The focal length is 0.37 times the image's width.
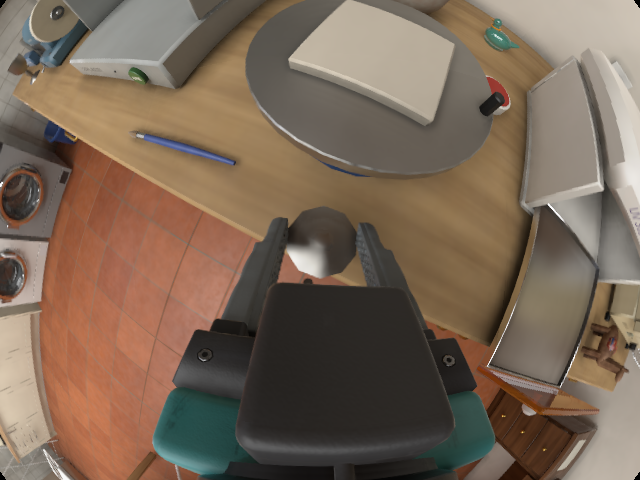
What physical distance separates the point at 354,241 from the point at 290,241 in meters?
0.045

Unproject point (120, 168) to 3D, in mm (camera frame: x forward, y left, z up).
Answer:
(1106, 1285, 460)

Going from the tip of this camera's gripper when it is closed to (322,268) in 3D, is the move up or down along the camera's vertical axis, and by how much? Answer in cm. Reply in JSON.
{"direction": "down", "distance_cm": 2.6}

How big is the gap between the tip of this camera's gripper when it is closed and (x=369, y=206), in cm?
8.0

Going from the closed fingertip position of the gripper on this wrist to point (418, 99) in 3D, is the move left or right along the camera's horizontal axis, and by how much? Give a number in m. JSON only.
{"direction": "right", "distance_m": 0.065}

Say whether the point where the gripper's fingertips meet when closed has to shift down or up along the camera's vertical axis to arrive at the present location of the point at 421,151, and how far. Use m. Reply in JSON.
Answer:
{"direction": "up", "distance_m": 0.053}

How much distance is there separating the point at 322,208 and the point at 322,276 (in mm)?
48

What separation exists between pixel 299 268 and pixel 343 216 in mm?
48

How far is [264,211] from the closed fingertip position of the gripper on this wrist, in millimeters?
82

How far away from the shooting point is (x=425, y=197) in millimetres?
230

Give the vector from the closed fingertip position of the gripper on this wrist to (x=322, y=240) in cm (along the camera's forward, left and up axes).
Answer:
(-0.8, 0.0, -0.7)

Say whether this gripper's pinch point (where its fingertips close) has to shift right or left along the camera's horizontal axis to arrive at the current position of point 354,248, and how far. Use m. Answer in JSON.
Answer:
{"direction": "right", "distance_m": 0.023}

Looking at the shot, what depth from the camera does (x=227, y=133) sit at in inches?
9.03

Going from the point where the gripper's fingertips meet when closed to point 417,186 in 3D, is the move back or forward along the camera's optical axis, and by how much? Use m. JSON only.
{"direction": "forward", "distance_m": 0.062}

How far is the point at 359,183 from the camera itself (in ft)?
0.751

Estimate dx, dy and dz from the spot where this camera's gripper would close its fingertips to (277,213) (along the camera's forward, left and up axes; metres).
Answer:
(0.057, 0.043, 0.019)

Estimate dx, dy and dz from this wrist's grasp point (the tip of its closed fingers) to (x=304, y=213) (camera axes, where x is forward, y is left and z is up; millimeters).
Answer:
(0, 13, 12)

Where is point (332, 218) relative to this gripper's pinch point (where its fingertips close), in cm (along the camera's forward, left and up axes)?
(-0.2, -0.7, 0.8)

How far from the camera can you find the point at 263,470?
2.6cm

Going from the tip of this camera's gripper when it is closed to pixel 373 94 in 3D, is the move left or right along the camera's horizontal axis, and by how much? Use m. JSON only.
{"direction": "right", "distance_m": 0.034}
